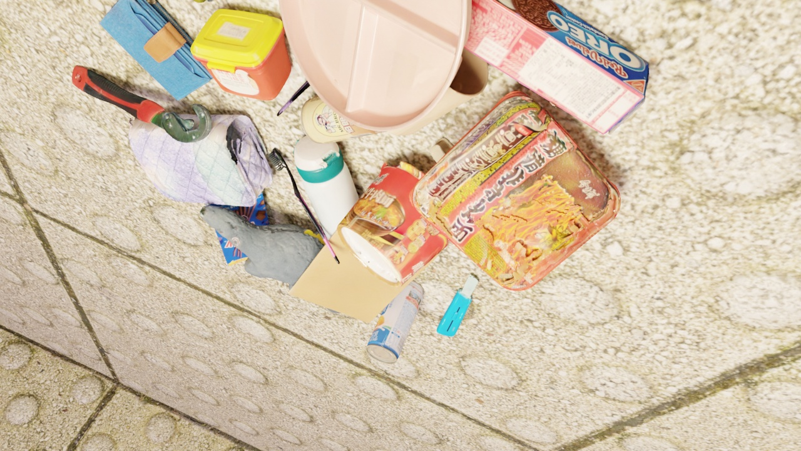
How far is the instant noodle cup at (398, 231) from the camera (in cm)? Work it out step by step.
Edge pixels: (421, 171), (356, 259)
Actual span ≈ 13.7 cm
Apparent span = sqrt((421 - 356)^2 + (259 - 171)^2) = 109 px
Focal length ≈ 570 px
Distance from the camera = focal length * actual span / apparent span = 570 * 13.7 / 109 = 71.6 cm
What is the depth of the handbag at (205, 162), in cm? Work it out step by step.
Edge pixels: (137, 160), (268, 161)
Actual span ≈ 19.0 cm
Apparent span = sqrt((268 - 137)^2 + (161 - 160)^2) = 131 px
Distance from the camera = focal length * actual span / apparent span = 570 * 19.0 / 131 = 82.7 cm
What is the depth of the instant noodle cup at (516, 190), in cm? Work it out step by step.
Edge pixels: (461, 137), (572, 253)
Actual span ≈ 17.3 cm
Apparent span = sqrt((572 - 461)^2 + (253 - 137)^2) = 161 px
Distance from the camera = focal length * actual span / apparent span = 570 * 17.3 / 161 = 61.2 cm
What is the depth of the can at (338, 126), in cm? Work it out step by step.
Edge pixels: (312, 97), (373, 134)
Actual span ≈ 8.2 cm
Apparent span = sqrt((373 - 312)^2 + (134 - 97)^2) = 71 px
Distance from the camera = focal length * actual span / apparent span = 570 * 8.2 / 71 = 65.8 cm
